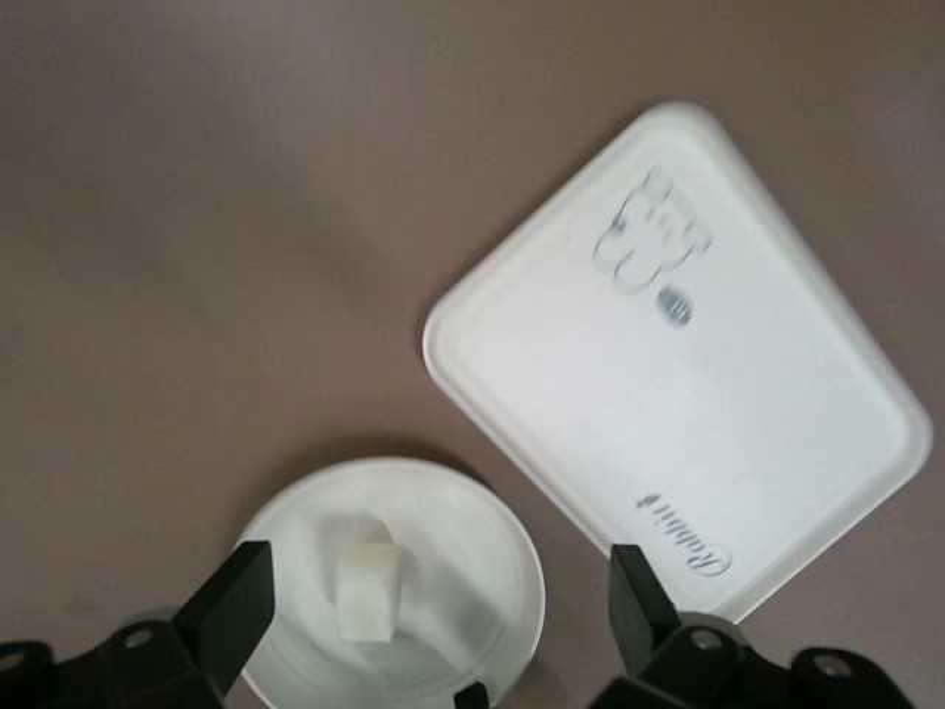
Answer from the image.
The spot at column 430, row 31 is 0.000m above the table.
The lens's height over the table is 0.349m.
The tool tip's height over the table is 0.200m.
